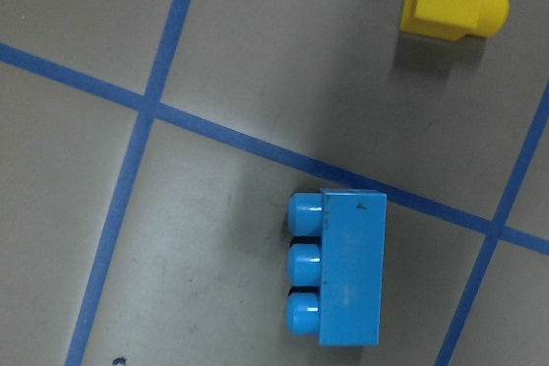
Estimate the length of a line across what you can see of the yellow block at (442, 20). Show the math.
Real size ≈ 6.0 cm
Endpoints: (401, 20), (506, 20)
Size in the image = 506 − 401 = 105 px
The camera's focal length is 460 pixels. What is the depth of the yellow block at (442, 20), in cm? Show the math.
Depth = focal length × real size / size in the image = 460 × 6.0 / 105 = 26.3 cm
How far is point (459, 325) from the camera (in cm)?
32.2
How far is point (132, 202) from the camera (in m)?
0.286
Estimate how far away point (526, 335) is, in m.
0.329
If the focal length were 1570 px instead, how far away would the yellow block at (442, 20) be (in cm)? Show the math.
Depth = focal length × real size / size in the image = 1570 × 6.0 / 105 = 89.7 cm
